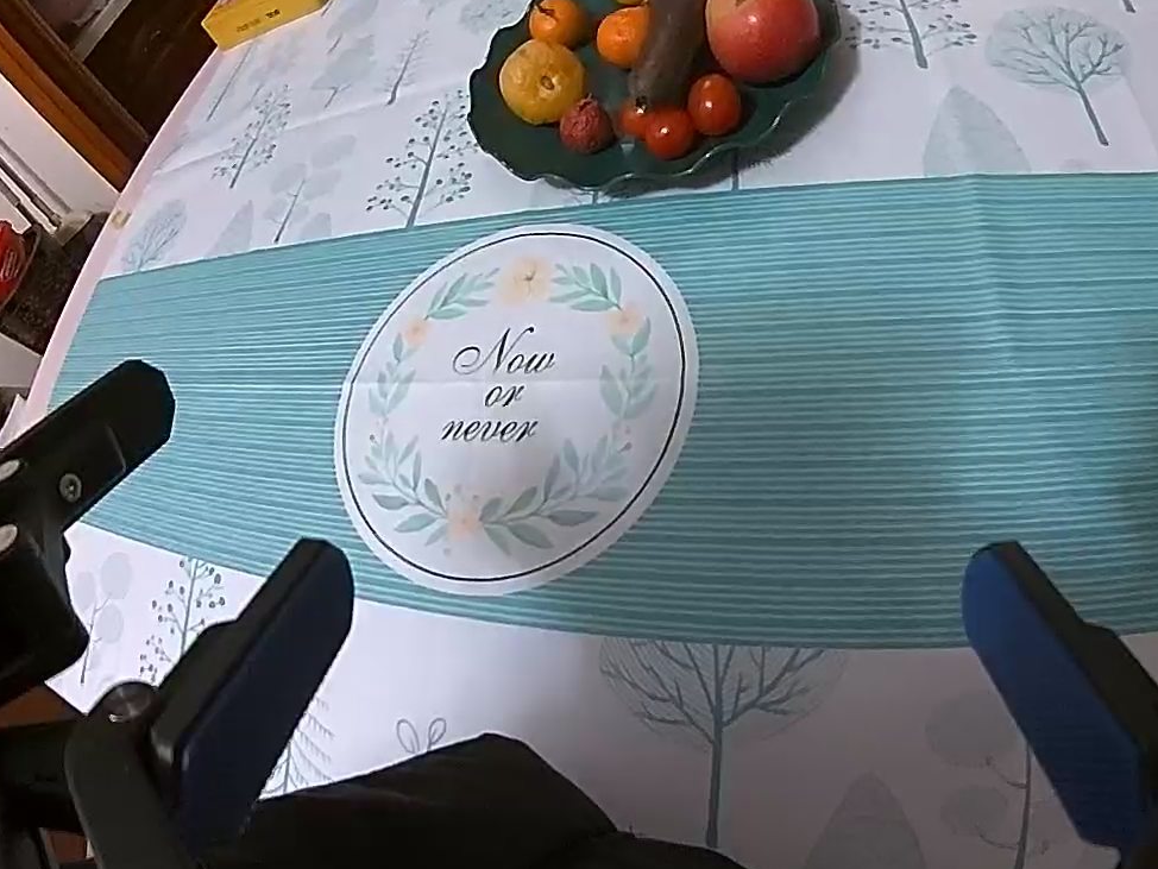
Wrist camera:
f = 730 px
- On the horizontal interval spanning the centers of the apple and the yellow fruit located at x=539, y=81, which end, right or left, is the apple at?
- Right.
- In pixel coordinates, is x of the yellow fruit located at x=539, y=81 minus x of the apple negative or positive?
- Negative.
